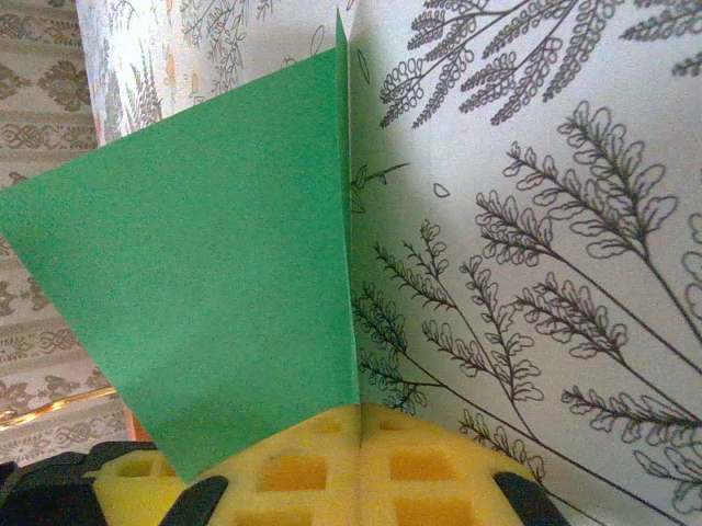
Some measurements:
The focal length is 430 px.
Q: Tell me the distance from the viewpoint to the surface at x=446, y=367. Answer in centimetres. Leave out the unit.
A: 9
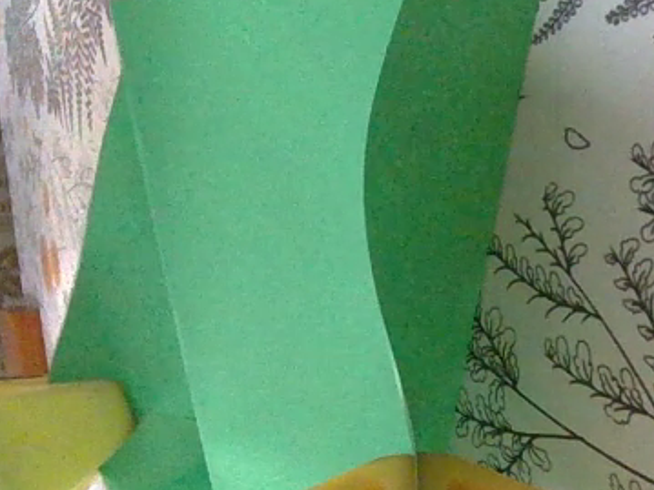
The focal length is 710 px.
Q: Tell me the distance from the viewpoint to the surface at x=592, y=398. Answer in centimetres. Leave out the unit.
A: 9
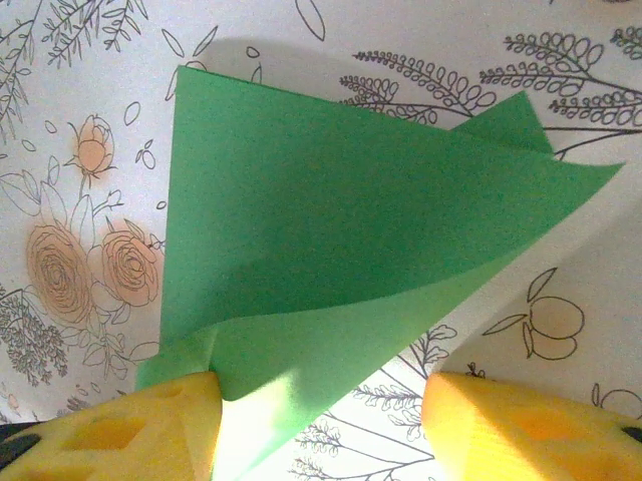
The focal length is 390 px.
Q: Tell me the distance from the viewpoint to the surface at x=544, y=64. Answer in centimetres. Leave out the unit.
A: 7
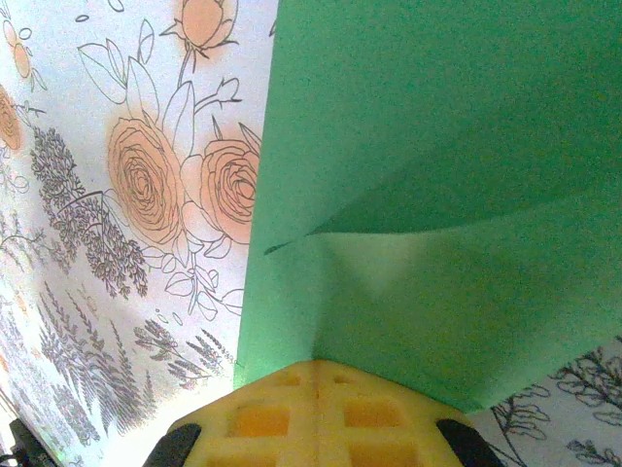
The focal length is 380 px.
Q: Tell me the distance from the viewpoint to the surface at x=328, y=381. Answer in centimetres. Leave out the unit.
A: 8
